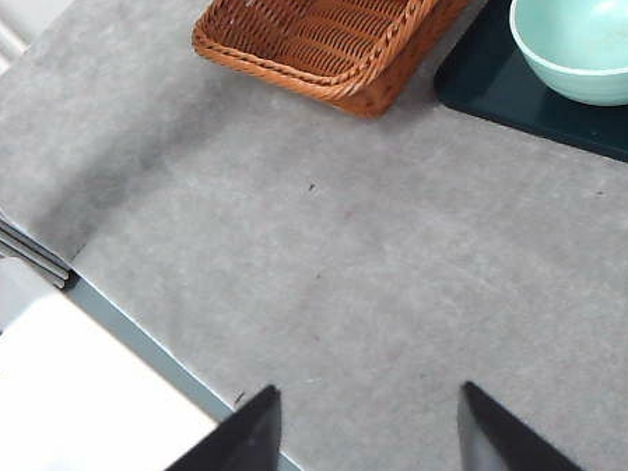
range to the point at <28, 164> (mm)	639
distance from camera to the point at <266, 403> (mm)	113
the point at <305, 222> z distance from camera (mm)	444
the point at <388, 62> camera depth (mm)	407
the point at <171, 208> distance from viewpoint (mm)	515
